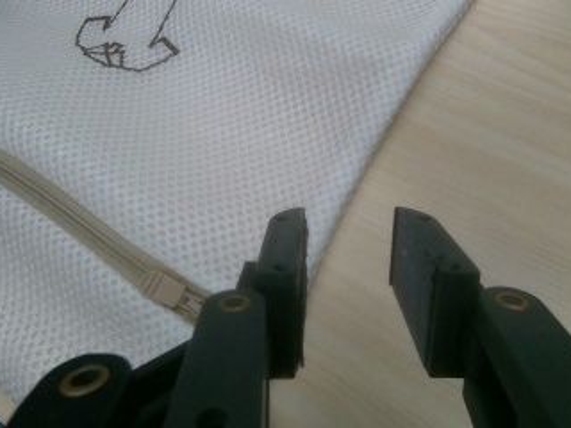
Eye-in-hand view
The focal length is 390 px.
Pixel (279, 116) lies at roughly 182 mm from the camera.
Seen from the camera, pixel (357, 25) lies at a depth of 184 mm.
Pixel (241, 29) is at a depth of 199 mm.
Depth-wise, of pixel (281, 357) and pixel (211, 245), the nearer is pixel (281, 357).
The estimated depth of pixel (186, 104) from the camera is 195 mm.
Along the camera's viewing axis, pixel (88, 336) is 155 mm out.
